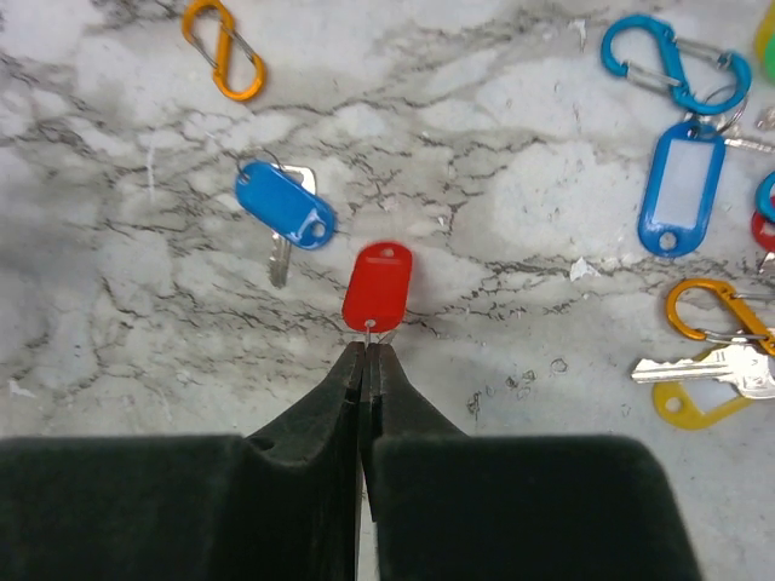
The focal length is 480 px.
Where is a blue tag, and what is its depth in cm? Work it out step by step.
Pixel: (673, 239)
Edge pixels: (665, 257), (697, 121)
Size in the image = √((697 − 665)² + (257 − 121)²) = 140 px
Real size ≈ 4.9 cm
Distance = focal length × real size / size in the image = 480 × 4.9 / 140 = 16.8 cm
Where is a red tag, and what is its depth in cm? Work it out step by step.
Pixel: (378, 291)
Edge pixels: (351, 282), (407, 292)
Size in the image = √((407 − 351)² + (292 − 282)²) = 57 px
Real size ≈ 2.0 cm
Distance = focal length × real size / size in the image = 480 × 2.0 / 57 = 16.8 cm
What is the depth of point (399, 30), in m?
0.192
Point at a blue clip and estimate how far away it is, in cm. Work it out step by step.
Pixel: (724, 59)
Edge pixels: (605, 36), (744, 95)
Size in the image = √((744 − 605)² + (95 − 36)²) = 151 px
Real size ≈ 5.1 cm
Distance = focal length × real size / size in the image = 480 × 5.1 / 151 = 16.2 cm
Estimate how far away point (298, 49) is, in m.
0.202
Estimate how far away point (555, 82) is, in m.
0.179
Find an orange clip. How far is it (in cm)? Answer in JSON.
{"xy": [219, 78], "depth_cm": 20.5}
